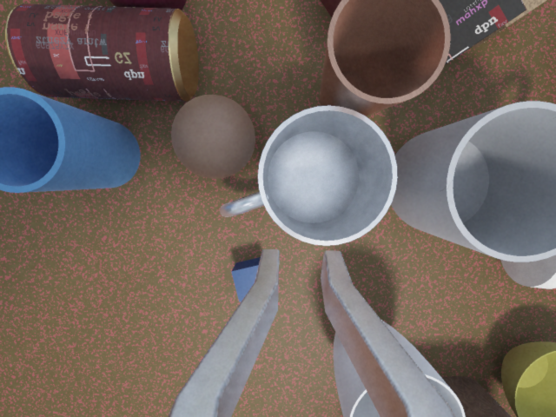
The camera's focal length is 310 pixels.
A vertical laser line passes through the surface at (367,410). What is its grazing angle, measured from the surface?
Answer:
~4 deg.
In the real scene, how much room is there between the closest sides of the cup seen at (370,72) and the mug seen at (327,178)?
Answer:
~0.003 metres.
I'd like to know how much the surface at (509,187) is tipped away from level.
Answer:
~90 deg.
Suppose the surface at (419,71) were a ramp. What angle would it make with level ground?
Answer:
~85 deg.
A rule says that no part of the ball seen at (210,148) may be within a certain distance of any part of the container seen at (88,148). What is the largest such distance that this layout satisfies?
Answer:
~0.043 metres.
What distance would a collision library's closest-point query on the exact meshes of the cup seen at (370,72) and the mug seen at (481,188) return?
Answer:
~0.036 metres.
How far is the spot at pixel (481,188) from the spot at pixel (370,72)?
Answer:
~0.146 metres.
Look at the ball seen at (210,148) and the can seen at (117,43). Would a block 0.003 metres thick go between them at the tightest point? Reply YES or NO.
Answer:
YES.
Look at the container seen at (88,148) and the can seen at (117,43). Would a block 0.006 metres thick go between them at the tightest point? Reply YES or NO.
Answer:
YES.
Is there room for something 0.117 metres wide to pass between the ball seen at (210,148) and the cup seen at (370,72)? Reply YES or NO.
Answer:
NO.
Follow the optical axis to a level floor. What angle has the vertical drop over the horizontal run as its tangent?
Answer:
~85 deg.
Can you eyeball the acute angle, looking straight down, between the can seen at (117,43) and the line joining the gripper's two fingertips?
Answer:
~1 deg.
